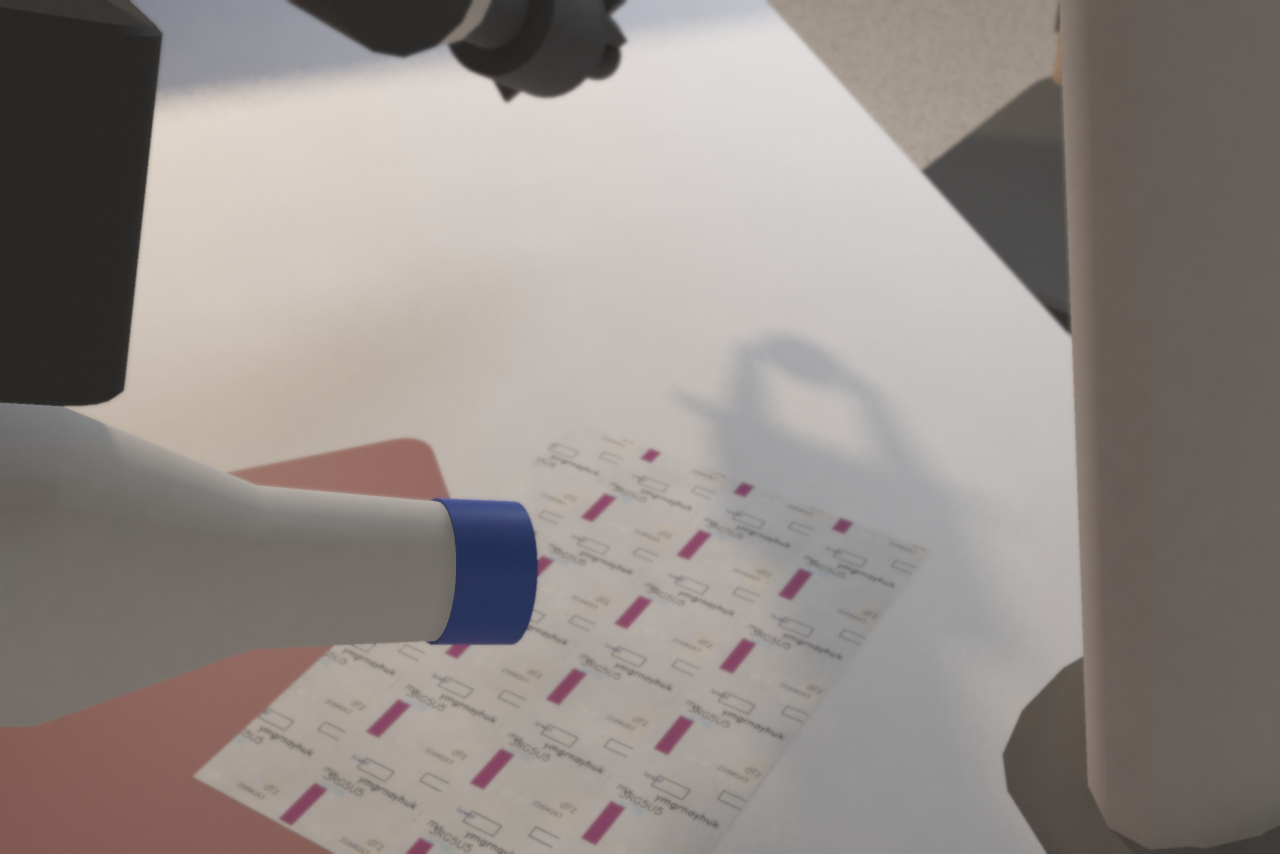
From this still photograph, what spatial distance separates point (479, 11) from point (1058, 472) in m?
0.39

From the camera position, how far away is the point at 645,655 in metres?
0.77

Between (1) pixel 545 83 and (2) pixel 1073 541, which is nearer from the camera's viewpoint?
(2) pixel 1073 541

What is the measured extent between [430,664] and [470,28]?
1.084 ft

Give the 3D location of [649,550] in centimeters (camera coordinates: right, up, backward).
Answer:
(0.5, -6.1, -82.5)

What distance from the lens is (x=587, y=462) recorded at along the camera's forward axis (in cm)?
88.3

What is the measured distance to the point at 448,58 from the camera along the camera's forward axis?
129.9 centimetres

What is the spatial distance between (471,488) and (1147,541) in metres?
0.54

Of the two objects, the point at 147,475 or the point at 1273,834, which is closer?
the point at 147,475

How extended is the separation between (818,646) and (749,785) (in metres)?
0.09

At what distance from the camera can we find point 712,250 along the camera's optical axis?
3.470 feet

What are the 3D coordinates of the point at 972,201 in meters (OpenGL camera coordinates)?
(0.307, 0.208, -1.534)

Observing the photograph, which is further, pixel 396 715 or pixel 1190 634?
pixel 396 715

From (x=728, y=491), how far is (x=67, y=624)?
596 mm

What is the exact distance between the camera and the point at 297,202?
1.12 m

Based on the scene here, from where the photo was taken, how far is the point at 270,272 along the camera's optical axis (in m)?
1.05

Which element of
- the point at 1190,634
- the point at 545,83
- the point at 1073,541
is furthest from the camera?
the point at 545,83

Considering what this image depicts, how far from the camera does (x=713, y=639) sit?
0.77 metres

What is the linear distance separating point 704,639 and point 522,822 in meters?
0.13

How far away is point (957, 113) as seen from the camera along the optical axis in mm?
2699

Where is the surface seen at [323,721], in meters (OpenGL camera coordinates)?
(-0.141, -0.131, -0.737)

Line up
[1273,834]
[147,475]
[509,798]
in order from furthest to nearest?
[509,798]
[1273,834]
[147,475]

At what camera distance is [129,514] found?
0.957 ft
